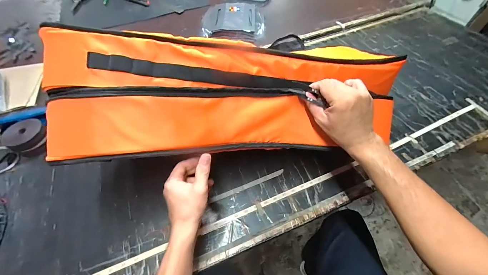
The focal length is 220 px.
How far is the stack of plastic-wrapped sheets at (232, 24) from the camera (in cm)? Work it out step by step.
Opposite edges: (201, 19), (265, 26)
Actual size ≈ 27.2 cm
Size in pixels = √((265 − 201)² + (26 − 19)²) = 64 px
Distance from the camera = focal length × actual size / size in pixels = 220 × 27.2 / 64 = 93.5 cm
